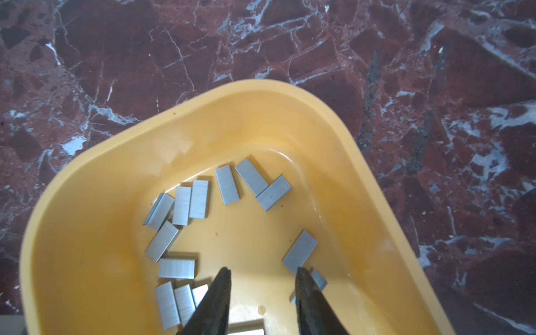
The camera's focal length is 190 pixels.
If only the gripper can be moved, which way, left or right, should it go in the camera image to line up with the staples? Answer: Left.
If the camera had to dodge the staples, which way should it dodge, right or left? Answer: Right.
